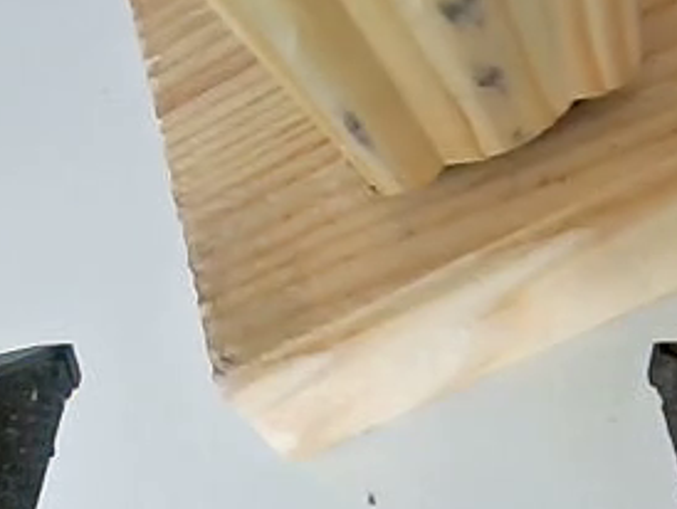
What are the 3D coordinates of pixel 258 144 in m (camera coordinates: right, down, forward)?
(-0.015, -0.021, 0.146)

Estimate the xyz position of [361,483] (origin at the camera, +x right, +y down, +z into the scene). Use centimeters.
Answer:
(0.4, 4.1, 13.2)

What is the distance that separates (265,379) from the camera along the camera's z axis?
0.393 ft

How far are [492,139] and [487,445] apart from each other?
53 mm

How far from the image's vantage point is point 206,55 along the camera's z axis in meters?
0.168

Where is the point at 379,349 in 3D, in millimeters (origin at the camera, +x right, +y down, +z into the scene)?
(7, 16, 121)

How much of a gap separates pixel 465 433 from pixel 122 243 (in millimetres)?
91

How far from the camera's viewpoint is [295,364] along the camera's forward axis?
0.391ft

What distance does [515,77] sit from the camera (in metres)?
0.103

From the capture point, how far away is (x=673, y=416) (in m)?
0.092

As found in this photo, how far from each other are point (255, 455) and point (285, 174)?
54mm

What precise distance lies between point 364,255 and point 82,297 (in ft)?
0.258

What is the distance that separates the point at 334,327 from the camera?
0.385ft

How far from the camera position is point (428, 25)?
0.096 m

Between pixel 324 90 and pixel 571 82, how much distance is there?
0.035 metres

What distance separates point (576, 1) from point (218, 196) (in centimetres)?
7.2

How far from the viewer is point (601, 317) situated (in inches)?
5.13

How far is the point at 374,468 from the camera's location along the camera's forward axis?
134 millimetres
